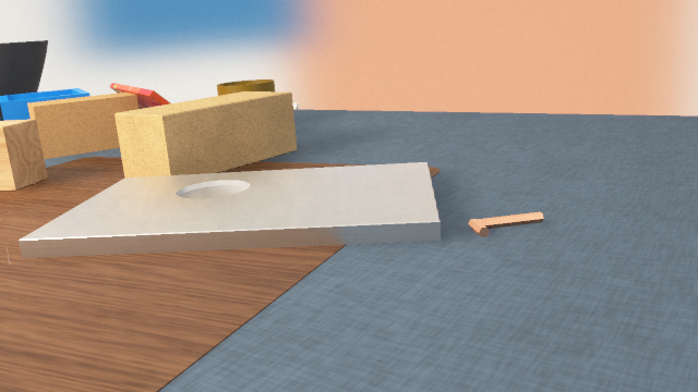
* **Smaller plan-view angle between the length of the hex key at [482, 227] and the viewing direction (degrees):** 82°
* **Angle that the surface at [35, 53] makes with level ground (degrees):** 71°
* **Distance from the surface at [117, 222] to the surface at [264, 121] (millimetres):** 188 mm
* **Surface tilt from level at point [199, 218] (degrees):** 0°
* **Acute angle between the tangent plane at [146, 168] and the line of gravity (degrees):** 0°
